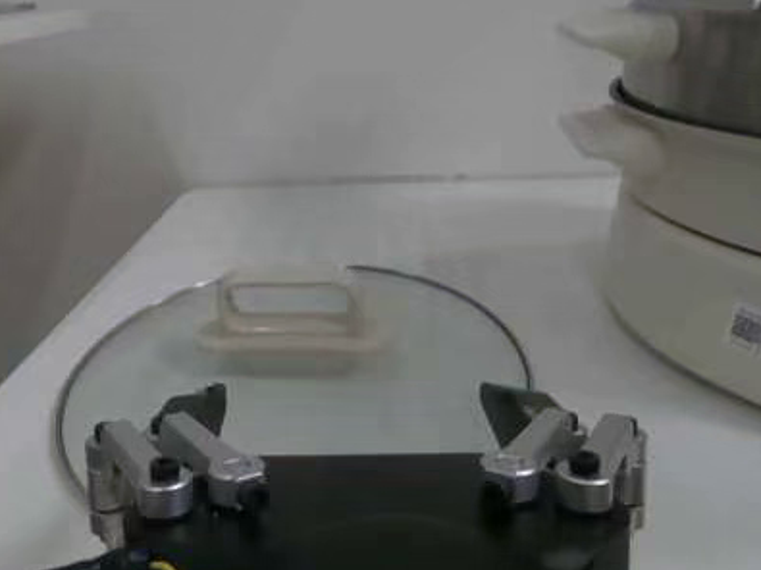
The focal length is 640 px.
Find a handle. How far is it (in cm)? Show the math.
Pixel: (634, 35)
Edge pixels: (565, 35), (679, 35)
Apparent span = 679 − 565 = 114 px
Real span ≈ 5.7 cm
Depth = focal length × real span / apparent span = 640 × 5.7 / 114 = 32.0 cm
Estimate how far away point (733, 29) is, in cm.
28.6
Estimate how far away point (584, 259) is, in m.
0.514
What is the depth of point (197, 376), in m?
0.396
